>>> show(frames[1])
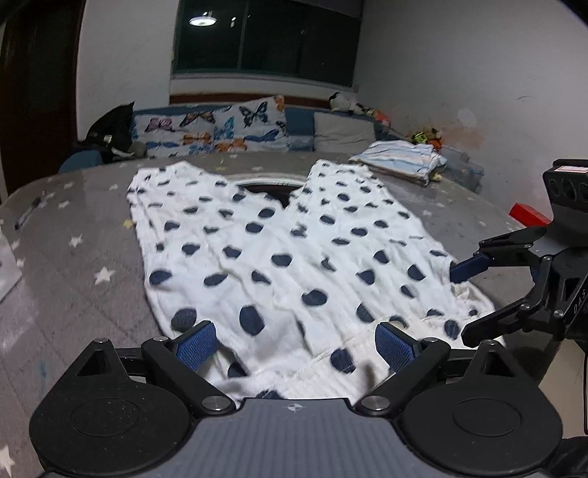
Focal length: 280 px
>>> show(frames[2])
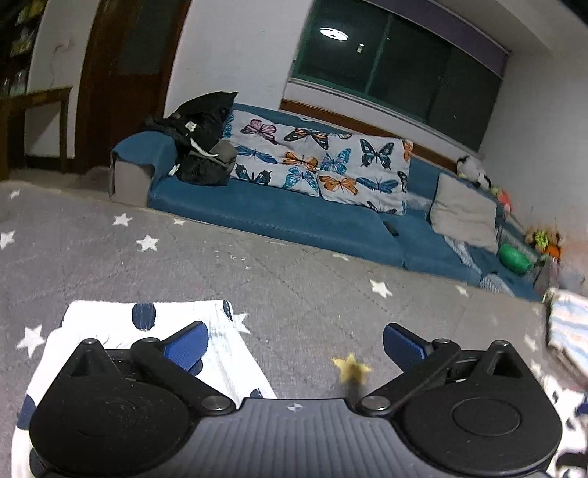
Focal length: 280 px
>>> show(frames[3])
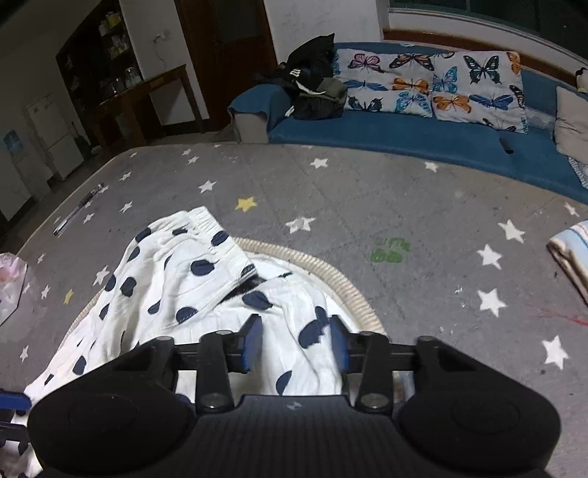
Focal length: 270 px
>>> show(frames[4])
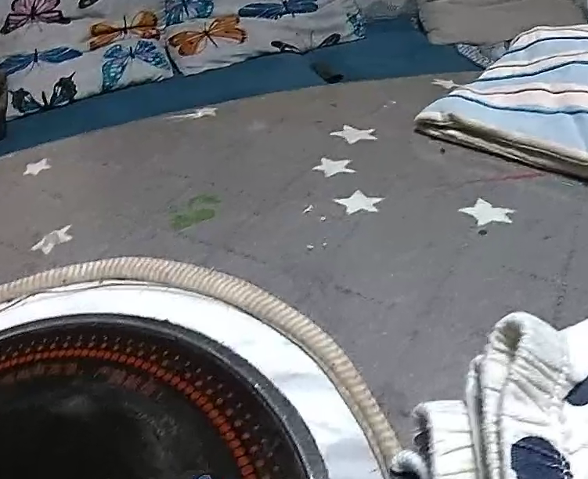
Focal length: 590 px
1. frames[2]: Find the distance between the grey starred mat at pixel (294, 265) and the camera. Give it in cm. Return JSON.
{"result_cm": 25.0}
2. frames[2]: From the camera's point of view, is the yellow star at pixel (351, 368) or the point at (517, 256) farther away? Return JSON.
{"result": "point at (517, 256)"}
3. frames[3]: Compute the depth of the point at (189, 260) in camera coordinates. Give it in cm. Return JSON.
{"result_cm": 23.5}
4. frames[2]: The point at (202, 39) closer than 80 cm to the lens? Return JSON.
{"result": false}
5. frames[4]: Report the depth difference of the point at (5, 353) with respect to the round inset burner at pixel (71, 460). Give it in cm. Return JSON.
{"result_cm": 5.1}
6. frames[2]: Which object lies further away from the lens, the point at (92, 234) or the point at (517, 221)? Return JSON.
{"result": "point at (517, 221)"}
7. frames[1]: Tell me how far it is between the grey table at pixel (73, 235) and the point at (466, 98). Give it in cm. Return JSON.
{"result_cm": 244.3}
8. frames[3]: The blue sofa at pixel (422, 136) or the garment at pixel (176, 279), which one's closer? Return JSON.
{"result": "garment"}
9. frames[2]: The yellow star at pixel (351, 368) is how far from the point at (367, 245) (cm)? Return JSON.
{"result_cm": 101.0}
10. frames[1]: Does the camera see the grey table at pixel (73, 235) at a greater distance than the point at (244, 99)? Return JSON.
{"result": false}
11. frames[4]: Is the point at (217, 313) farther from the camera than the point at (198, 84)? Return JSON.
{"result": false}
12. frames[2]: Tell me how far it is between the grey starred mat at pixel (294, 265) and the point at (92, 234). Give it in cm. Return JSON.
{"result_cm": 19.5}
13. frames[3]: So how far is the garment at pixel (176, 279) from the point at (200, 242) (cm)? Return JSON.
{"result_cm": 4.5}
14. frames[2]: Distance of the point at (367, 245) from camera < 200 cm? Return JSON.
{"result": true}
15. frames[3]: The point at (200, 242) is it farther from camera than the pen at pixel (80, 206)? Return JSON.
{"result": false}
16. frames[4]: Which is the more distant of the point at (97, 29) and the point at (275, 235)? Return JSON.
{"result": "point at (97, 29)"}
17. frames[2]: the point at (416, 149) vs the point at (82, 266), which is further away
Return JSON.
{"result": "point at (416, 149)"}
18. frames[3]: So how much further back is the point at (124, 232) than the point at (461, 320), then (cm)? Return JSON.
{"result_cm": 14.7}
